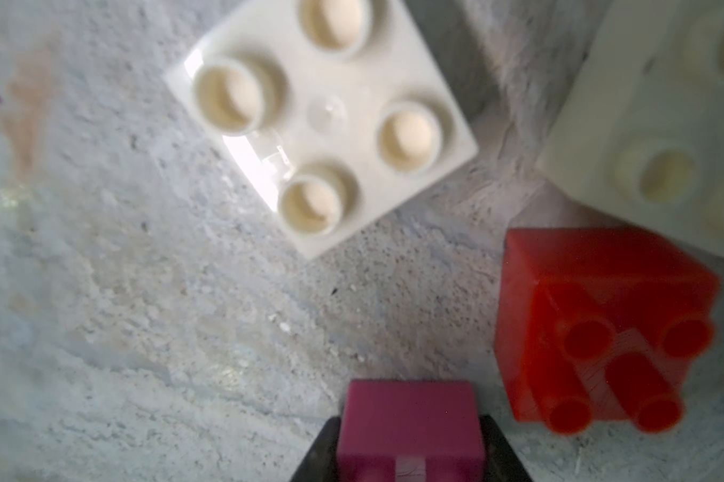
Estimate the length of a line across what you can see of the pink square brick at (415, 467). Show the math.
Real size ≈ 3.0 cm
Endpoints: (339, 467), (483, 467)
Size in the image = 483 − 339 = 144 px
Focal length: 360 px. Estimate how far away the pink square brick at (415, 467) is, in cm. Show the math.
Distance from the camera = focal length × real size / size in the image = 360 × 3.0 / 144 = 7.5 cm
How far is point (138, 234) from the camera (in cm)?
7.6
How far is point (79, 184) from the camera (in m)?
0.071
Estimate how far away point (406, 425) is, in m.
0.080
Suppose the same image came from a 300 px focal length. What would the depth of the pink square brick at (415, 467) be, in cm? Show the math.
Distance from the camera = focal length × real size / size in the image = 300 × 3.0 / 144 = 6.2 cm
